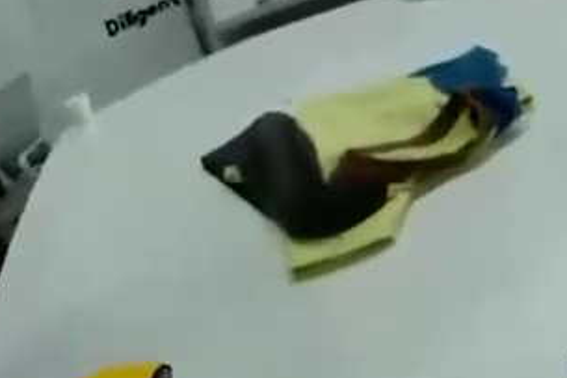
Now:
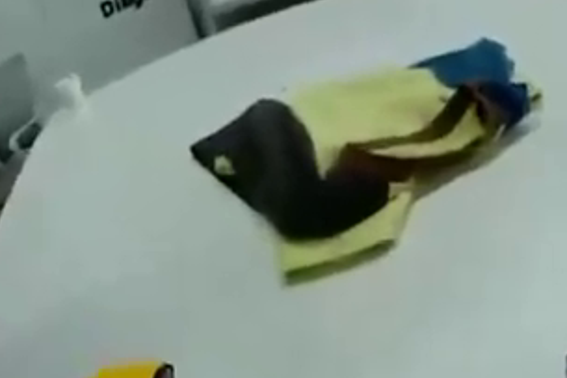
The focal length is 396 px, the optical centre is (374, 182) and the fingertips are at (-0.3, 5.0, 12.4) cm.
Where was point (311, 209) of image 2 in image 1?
[313, 211]
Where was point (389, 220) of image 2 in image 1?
[388, 219]
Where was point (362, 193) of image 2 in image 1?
[362, 195]
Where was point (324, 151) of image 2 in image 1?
[327, 158]
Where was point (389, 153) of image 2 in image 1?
[389, 157]
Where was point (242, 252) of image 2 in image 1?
[249, 256]
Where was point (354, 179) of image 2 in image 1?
[354, 183]
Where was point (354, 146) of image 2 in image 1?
[354, 151]
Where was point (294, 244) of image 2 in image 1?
[300, 245]
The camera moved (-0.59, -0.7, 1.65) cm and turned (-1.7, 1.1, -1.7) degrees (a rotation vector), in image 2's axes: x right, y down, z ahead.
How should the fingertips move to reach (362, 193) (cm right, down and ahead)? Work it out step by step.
Match in image 1: (362, 195)
Lens distortion: small
Without the rotation = (362, 195) rotated by (1.7, -1.1, 1.7) degrees = (354, 183)
Parallax in y = 183 − 193 = -10 px
Pixels from centre = 183 − 182 = 1 px
Depth = (focal length × move down − pixels from centre × move ahead) ÷ parallax = (396 × (-0.7) − 1 × 1.65) ÷ (-10) = (-277.2 − 1.65) ÷ (-10) = -278.85 ÷ (-10) = 27.9 cm
Right of the camera = (x − centre x) × depth ÷ focal length = (362 − 374) × 27.9 ÷ 396 = -0.8 cm
Down from the camera = (y − centre y) × depth ÷ focal length = (193 − 182) × 27.9 ÷ 396 = 0.8 cm
Offset = (right, down, depth) − fingertips = (-0.8, 0.8, 27.9) − (-0.3, 5.0, 12.4) = (-0.5, -4.2, 15.5) cm
Between the fingers? no
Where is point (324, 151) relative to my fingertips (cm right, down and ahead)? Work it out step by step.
Match in image 1: (327, 158)
Lens distortion: small
Without the rotation = (327, 158) rotated by (1.7, -1.1, 1.7) degrees = (320, 145)
Parallax in y = 145 − 151 = -6 px, too small to triangulate
Depth ≈ 30.4 cm
Right of the camera = (x − centre x) × depth ÷ focal length = (324 − 374) × 30.4 ÷ 396 = -3.8 cm
Down from the camera = (y − centre y) × depth ÷ focal length = (151 − 182) × 30.4 ÷ 396 = -2.4 cm
Offset = (right, down, depth) − fingertips = (-3.8, -2.4, 30.4) − (-0.3, 5.0, 12.4) = (-3.5, -7.4, 18.0) cm
Between the fingers? no
